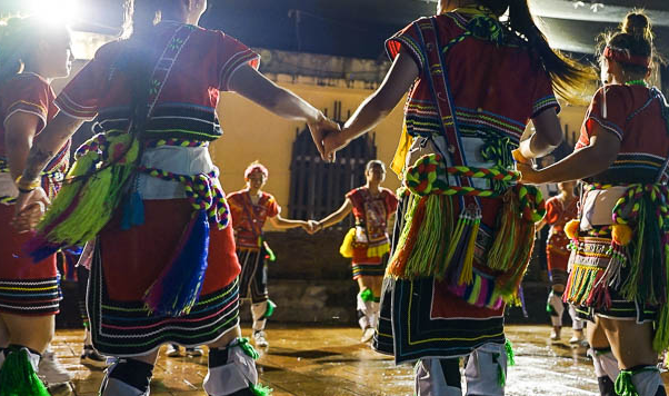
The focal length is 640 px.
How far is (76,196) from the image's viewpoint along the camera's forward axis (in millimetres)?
1933

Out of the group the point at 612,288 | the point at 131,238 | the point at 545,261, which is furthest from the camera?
the point at 545,261

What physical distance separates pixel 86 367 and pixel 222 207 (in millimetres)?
3607

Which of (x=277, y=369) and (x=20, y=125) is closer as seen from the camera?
(x=20, y=125)

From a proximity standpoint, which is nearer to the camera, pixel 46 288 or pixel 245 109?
pixel 46 288

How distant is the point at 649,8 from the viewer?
26.0ft

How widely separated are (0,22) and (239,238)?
4192 mm

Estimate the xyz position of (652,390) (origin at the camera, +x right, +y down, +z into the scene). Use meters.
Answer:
(1.15, 0.69, 2.29)

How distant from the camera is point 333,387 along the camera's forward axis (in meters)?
4.51

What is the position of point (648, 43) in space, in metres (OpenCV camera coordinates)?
(1.33, -0.65, 2.70)

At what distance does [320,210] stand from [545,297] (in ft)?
13.5

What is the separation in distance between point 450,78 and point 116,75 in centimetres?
107

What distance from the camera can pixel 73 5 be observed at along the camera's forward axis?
1007cm

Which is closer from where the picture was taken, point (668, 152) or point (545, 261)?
point (668, 152)

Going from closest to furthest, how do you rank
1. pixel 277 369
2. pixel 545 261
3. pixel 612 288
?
pixel 612 288, pixel 277 369, pixel 545 261

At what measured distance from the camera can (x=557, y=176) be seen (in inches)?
91.3

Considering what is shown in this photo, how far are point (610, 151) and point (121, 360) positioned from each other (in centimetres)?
186

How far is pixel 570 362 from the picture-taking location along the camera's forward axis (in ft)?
19.9

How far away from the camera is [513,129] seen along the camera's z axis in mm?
2117

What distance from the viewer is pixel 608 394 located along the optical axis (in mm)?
2792

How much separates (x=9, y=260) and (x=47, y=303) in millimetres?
232

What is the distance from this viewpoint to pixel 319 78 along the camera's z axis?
39.1 feet

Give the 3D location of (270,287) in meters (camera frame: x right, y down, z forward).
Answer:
(-0.96, 1.35, 9.63)
